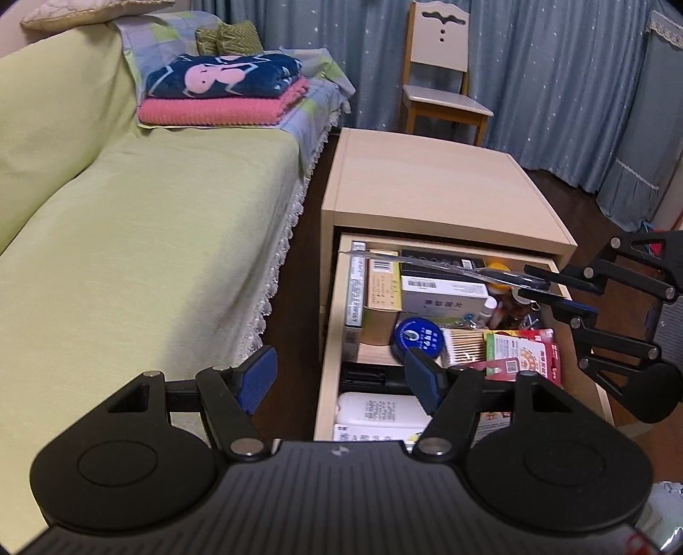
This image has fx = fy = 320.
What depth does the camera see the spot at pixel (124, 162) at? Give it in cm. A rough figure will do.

Around 66 centimeters

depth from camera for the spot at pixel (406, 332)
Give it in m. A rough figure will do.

Around 0.40 meters

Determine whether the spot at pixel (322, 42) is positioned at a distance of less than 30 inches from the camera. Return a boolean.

False

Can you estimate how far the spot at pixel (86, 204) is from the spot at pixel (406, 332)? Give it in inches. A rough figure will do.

Around 28 inches

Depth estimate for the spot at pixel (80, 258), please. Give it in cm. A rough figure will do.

Around 40 centimeters

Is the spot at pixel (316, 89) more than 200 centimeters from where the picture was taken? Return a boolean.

False

